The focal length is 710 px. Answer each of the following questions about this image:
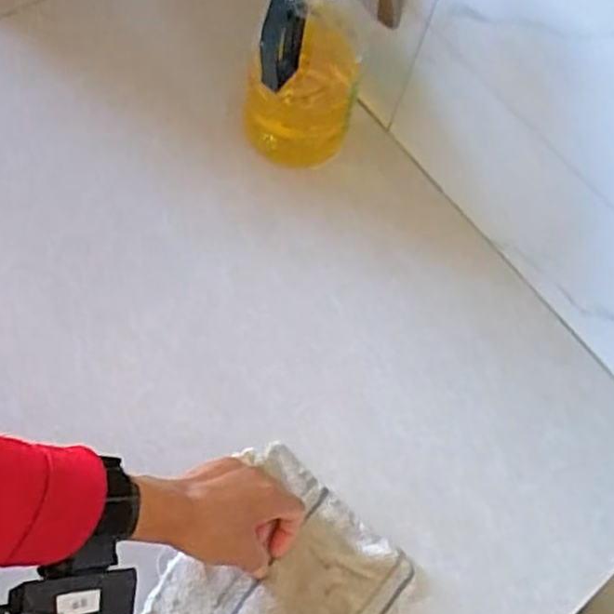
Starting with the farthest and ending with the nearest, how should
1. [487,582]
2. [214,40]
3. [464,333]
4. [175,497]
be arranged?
[214,40]
[464,333]
[487,582]
[175,497]

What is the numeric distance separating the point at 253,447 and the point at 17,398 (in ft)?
0.680

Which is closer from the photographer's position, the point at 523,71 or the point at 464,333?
the point at 523,71

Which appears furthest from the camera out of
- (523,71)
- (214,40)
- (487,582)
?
(214,40)

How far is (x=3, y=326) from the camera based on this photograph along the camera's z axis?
25.38 inches

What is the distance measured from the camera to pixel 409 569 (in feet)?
1.937

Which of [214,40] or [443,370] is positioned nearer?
[443,370]

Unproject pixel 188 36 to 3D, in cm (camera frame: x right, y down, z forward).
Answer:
(-14.9, -34.0, 85.6)

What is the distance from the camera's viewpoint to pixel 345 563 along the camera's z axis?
590 millimetres

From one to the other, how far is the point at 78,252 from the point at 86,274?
0.082 feet

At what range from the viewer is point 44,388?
2.045 feet

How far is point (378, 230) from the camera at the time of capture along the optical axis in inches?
27.05

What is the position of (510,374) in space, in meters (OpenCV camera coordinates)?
(0.186, 0.060, 0.660)

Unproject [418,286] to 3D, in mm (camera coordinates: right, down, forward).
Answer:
(106, -21, 674)

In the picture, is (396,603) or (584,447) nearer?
(396,603)

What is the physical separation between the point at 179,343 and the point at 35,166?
9.72 inches

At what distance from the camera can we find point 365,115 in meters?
0.729

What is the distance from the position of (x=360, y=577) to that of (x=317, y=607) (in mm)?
40

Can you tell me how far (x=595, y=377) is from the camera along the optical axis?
0.668 m

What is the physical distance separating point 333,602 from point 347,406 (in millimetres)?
152

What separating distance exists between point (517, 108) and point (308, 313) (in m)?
0.258

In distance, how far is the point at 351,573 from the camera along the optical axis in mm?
589

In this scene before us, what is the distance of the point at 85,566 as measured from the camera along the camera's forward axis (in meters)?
0.445
